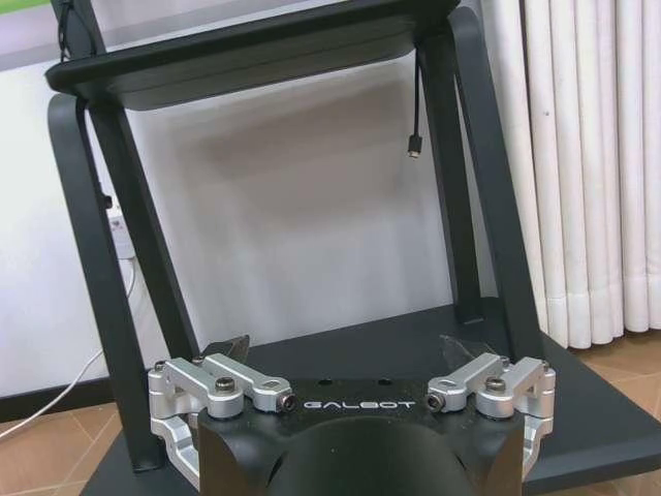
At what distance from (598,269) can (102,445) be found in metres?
0.939

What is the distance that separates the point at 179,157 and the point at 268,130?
17.2cm

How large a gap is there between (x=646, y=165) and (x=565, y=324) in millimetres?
290

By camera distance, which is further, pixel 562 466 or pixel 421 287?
pixel 421 287

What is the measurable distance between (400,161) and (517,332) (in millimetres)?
389

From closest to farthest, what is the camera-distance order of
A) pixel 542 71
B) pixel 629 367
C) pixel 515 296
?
pixel 515 296 → pixel 542 71 → pixel 629 367

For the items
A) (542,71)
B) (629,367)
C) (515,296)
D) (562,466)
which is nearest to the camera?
(562,466)

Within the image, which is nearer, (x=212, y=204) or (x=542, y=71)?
(x=542, y=71)

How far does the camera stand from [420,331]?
0.735m

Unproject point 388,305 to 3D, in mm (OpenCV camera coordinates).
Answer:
(130, 112, 829)

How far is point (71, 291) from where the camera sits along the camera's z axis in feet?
2.648

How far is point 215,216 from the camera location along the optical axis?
2.541 feet

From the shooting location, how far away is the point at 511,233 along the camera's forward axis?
47.6 centimetres

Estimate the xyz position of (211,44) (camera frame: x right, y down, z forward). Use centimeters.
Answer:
(-11.8, -21.2, 41.4)

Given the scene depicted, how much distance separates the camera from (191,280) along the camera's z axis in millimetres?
804

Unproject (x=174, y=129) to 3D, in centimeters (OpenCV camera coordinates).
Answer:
(-27.4, -21.9, 73.0)

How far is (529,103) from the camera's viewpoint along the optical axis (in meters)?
0.626

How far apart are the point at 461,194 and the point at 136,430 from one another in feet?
1.929

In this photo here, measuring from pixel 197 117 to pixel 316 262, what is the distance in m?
0.348

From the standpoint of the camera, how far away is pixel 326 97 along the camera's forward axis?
2.373 ft

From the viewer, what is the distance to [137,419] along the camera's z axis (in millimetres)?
510

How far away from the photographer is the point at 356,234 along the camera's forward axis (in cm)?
79.2
